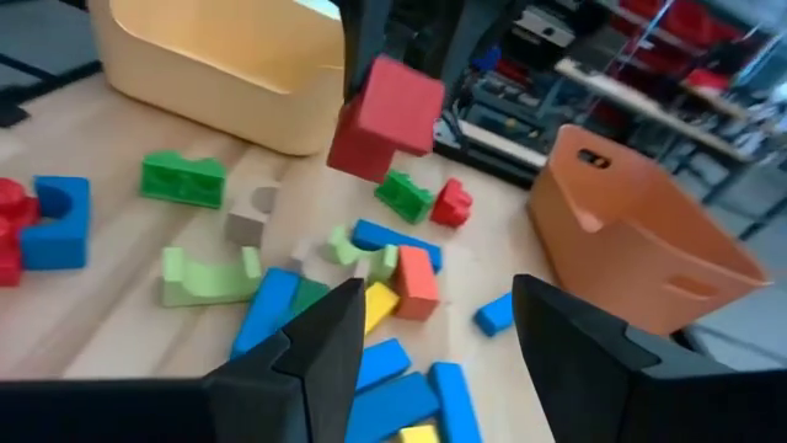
If this photo were flipped top-to-bottom, would the blue block located at (x=53, y=241) appear to the right or left of the green block located at (x=181, y=180)?

left

If a pointer landed on the blue block located at (x=53, y=241) when it was meant for the green block located at (x=181, y=180), which direction would correct it, left or right?

right

